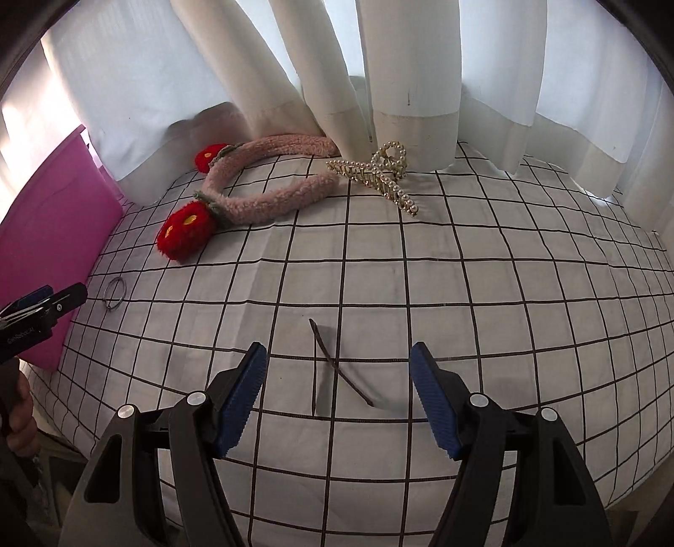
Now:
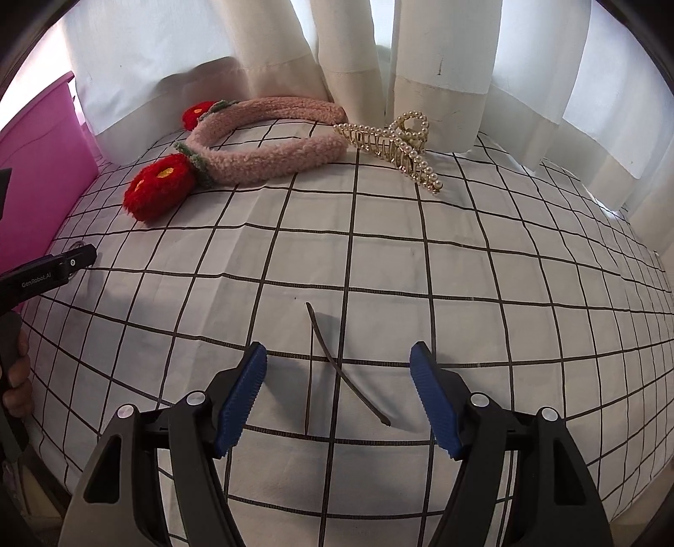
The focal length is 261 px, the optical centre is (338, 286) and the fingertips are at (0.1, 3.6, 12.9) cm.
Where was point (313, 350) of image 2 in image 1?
[316, 353]
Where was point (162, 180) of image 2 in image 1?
[189, 226]
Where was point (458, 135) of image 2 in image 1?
[435, 155]
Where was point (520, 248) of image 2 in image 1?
[494, 254]
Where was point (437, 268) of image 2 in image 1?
[415, 282]
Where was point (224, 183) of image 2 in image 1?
[239, 224]
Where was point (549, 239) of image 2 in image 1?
[527, 240]
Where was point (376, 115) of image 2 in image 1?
[363, 143]
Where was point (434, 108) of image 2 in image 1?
[410, 135]
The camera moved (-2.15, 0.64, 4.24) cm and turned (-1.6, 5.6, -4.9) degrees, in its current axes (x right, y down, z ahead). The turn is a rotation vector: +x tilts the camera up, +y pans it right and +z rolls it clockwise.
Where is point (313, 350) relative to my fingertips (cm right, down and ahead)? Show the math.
In image 1: (316, 353)
Lens distortion: small
Without the rotation = (316, 353) rotated by (1.6, -5.6, 4.9) degrees = (285, 343)
Shift in x = 285 - 313 = -28 px
Pixels from centre = 285 - 338 = -53 px
Depth = (focal length * move right - pixels from centre * move ahead) / shift = (261 * (-2.15) - (-53) * 4.24) / (-28) = (-561.15 - (-224.72)) / (-28) = -336.43 / (-28) = 12.0 cm
Right of the camera = (x - centre x) * depth / focal length = (313 - 338) * 12.0 / 261 = -1.1 cm
Down from the camera = (y - centre y) * depth / focal length = (350 - 286) * 12.0 / 261 = 2.9 cm
From the fingertips = (right, down, depth) - fingertips = (-1.1, 2.9, 12.0) - (0.1, 3.6, 12.9) = (-1.2, -0.7, -0.9) cm
Between the fingers? yes
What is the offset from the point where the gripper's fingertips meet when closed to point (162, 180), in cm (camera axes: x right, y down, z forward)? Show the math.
In image 1: (189, 226)
Lens distortion: too large to triangulate
Estimated depth: about 15.1 cm
Right of the camera: about -13.3 cm
Down from the camera: about -8.0 cm
From the fingertips = (right, down, depth) - fingertips = (-13.3, -8.0, 15.1) - (0.1, 3.6, 12.9) = (-13.4, -11.6, 2.2) cm
Between the fingers? no
